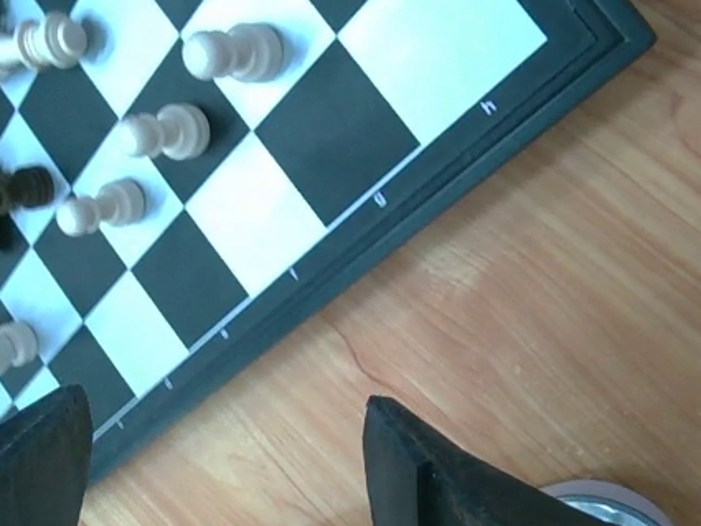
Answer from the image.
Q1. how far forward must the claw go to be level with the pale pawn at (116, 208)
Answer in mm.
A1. 91 millimetres

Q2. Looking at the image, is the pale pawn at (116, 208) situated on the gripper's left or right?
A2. left

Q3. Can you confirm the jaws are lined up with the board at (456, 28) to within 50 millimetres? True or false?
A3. false

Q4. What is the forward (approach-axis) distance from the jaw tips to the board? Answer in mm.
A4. 73 millimetres

